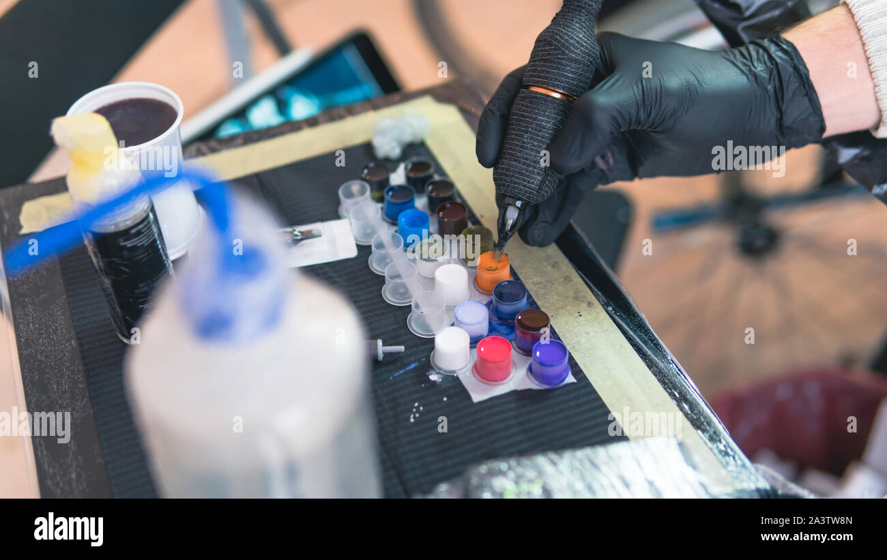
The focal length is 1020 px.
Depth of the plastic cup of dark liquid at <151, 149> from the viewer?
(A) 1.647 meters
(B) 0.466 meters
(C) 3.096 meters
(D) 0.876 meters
B
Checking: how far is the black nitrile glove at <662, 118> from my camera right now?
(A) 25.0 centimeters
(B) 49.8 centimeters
B
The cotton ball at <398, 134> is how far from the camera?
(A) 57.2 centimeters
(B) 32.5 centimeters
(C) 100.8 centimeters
A
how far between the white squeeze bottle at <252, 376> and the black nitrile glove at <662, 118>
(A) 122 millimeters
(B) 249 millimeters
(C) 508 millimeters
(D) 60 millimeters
B
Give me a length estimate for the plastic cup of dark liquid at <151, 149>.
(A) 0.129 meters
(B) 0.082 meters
B
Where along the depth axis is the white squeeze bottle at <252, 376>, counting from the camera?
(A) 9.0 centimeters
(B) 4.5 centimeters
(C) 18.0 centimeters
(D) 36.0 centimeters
D
